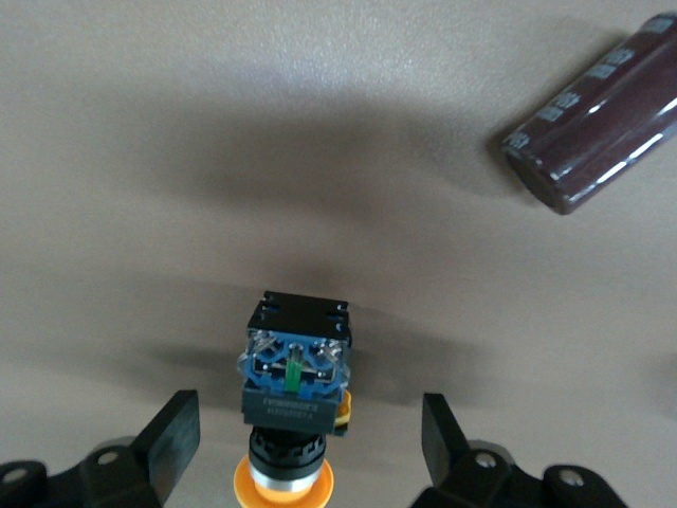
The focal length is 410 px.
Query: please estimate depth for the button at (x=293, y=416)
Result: ~138 millimeters
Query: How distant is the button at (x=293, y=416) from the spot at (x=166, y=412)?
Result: ~41 millimeters
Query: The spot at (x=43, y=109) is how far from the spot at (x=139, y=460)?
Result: ~113 millimeters
